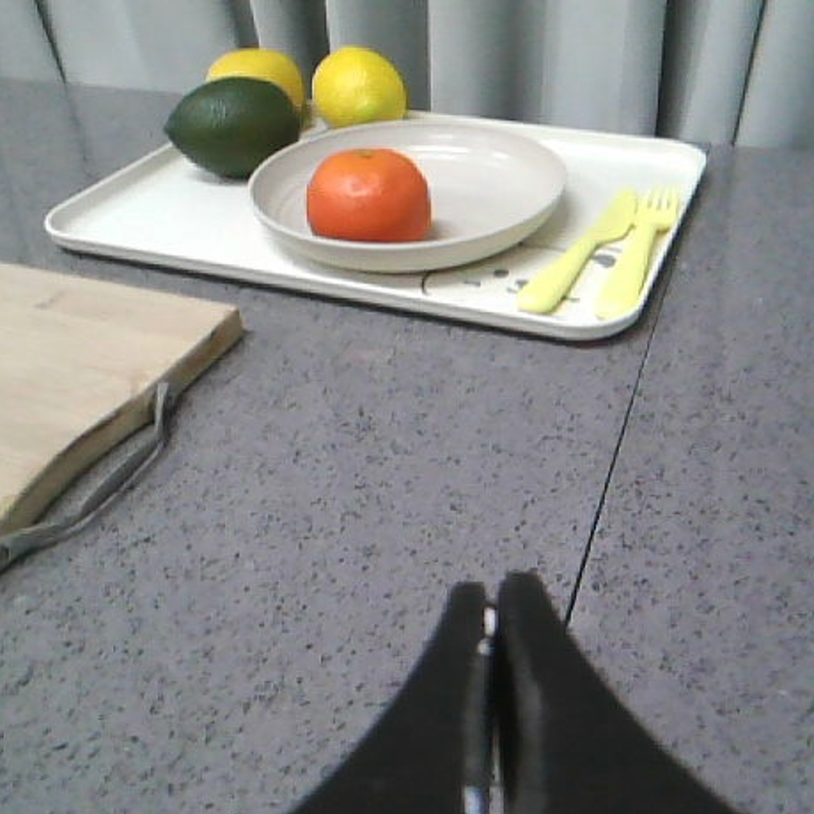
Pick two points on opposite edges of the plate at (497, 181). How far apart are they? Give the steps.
Real size ≈ 19.6 cm
Opposite edges: (253, 205), (563, 185)
Size in the image = sqrt((563 - 253)^2 + (205 - 185)^2) = 311 px
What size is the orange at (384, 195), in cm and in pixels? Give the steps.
Real size ≈ 6.8 cm
Opposite edges: (307, 195), (428, 195)
Size in the image = 428 - 307 = 121 px
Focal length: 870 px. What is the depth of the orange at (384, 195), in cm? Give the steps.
Depth = focal length * real size / size in the image = 870 * 6.8 / 121 = 48.9 cm
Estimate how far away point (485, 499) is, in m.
0.359
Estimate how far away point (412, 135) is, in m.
0.640
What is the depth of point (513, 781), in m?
0.087
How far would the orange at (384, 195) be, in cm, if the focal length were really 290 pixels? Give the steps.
Depth = focal length * real size / size in the image = 290 * 6.8 / 121 = 16.3 cm
